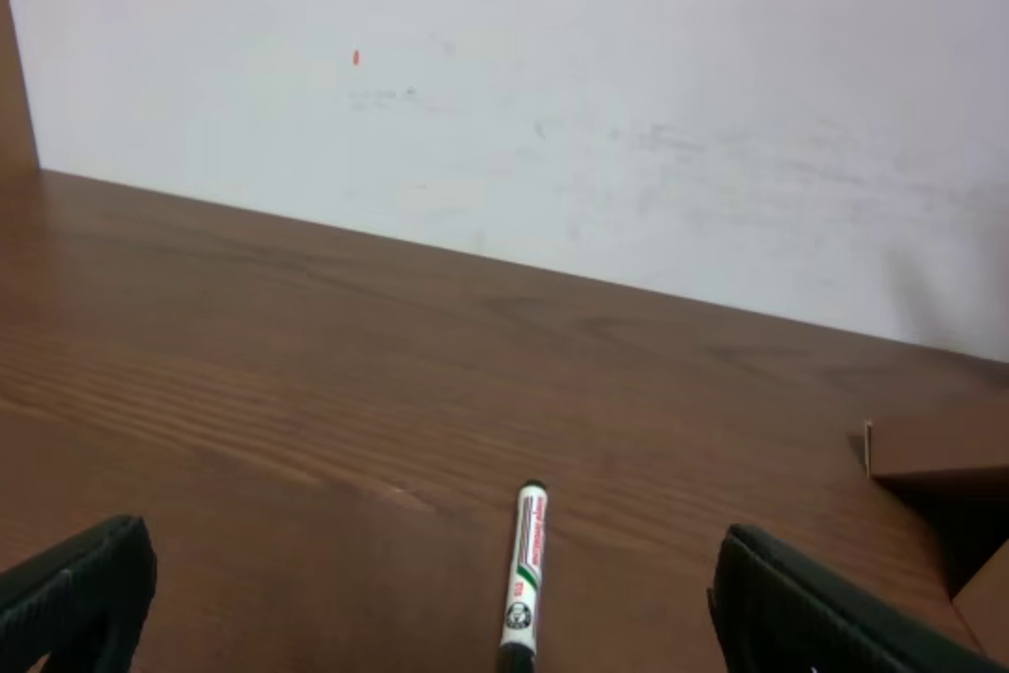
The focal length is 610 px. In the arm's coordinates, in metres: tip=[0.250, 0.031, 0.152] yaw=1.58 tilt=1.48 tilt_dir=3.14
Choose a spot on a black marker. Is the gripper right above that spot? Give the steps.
Black marker: at (520, 634)
Where the gripper would land: below the image
Offset right in the image ≈ 0.059 m
Offset up in the image ≈ 0.088 m
Image right, in the arm's axes = (cos(yaw), sin(yaw)) = (cos(1.58), sin(1.58)) = (-0.009, 1.000)
Image up, in the arm's axes = (-sin(yaw), cos(yaw)) = (-1.000, -0.009)
Move = offset right · image right + offset up · image up = 0.059 · (-0.009, 1.000) + 0.088 · (-1.000, -0.009) = (-0.089, 0.058) m
Goal = tip + move = (0.250, 0.031) + (-0.089, 0.058) = (0.161, 0.089) m
Length of the move = √((-0.089)² + 0.058²) = 0.106 m
Lined up (within 0.02 m)? 0.106 ≥ 0.02, so no
